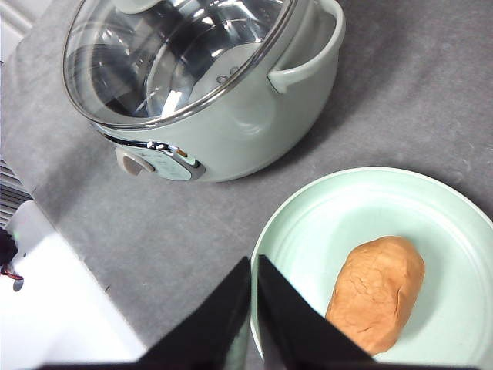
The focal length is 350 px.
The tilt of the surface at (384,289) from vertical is 85°.
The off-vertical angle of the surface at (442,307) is 86°.
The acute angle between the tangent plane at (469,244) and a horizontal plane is 32°.
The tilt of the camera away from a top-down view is 32°.
